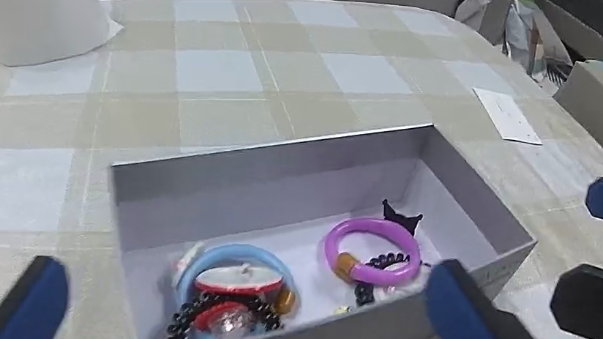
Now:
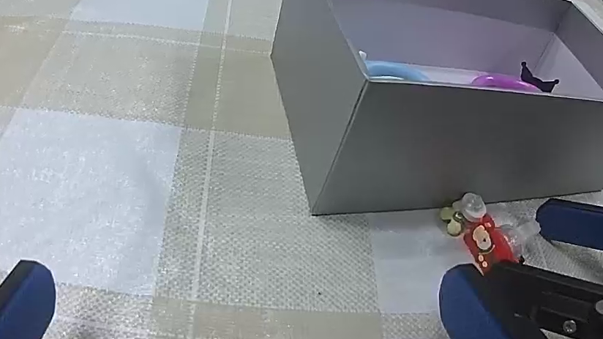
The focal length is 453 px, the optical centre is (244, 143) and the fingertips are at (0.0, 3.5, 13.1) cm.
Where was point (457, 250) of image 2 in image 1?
out of view
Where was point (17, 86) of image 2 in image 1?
out of view
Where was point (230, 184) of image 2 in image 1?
out of view
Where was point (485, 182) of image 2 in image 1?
out of view
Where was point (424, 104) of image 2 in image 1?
out of view
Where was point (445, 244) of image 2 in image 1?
out of view
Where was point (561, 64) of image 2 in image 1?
[428, 192]
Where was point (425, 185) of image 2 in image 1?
out of view
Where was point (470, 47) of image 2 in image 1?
[322, 198]
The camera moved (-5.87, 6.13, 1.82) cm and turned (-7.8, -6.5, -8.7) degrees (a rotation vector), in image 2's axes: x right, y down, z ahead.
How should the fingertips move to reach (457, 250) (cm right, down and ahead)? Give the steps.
Same point in image 1: out of view, so can't triangulate
Depth by eye ~ 15.9 cm
Right of the camera ~ 8.3 cm
Down from the camera ~ 4.1 cm
From the fingertips = (right, down, depth) - fingertips = (8.3, 4.1, 15.9) - (0.0, 3.5, 13.1) = (8.3, 0.6, 2.8) cm
Between the fingers? no
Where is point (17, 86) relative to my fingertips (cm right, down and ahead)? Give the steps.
Same point in image 1: out of view, so can't triangulate
Depth by eye ~ 18.7 cm
Right of the camera ~ -10.4 cm
Down from the camera ~ -2.6 cm
From the fingertips = (right, down, depth) - fingertips = (-10.4, -2.6, 18.7) - (0.0, 3.5, 13.1) = (-10.4, -6.1, 5.6) cm
Between the fingers? no
